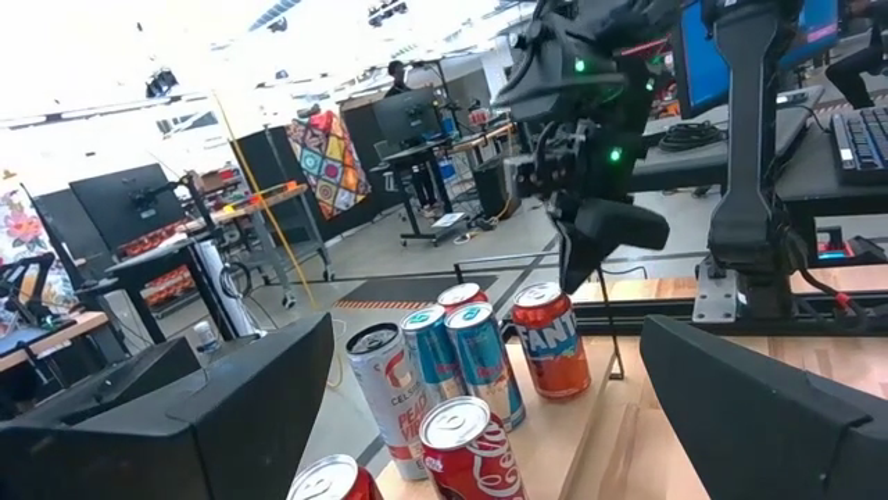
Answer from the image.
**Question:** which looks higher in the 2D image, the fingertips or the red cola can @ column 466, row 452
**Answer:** the fingertips

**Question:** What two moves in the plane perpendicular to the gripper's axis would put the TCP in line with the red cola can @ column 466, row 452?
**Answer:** 2 millimetres right, 175 millimetres down

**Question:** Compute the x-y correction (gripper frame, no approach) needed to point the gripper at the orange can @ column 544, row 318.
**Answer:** 87 millimetres right, 164 millimetres down

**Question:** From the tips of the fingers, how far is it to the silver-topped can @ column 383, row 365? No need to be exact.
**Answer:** approx. 325 millimetres

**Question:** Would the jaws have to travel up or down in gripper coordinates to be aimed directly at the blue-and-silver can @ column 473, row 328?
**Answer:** down

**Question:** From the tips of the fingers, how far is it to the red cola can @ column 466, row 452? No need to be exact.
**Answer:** approx. 226 millimetres

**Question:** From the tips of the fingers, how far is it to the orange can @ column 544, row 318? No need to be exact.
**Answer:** approx. 365 millimetres

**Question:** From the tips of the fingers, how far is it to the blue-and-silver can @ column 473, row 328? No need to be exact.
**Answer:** approx. 341 millimetres

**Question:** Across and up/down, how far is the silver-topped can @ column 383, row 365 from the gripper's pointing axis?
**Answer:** 71 millimetres left, 183 millimetres down

